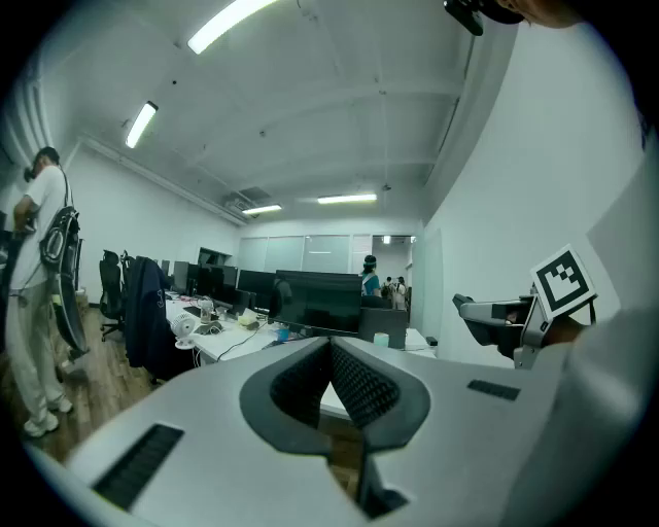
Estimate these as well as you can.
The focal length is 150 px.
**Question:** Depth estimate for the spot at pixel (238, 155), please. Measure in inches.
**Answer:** 121.3

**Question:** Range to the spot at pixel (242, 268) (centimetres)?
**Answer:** 523.3

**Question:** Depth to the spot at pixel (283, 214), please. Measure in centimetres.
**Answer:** 505.2

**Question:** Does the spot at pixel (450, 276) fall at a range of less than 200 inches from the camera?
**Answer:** yep

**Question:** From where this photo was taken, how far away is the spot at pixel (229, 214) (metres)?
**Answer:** 4.639

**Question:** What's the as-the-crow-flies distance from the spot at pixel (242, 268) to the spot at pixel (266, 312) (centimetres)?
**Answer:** 434.3

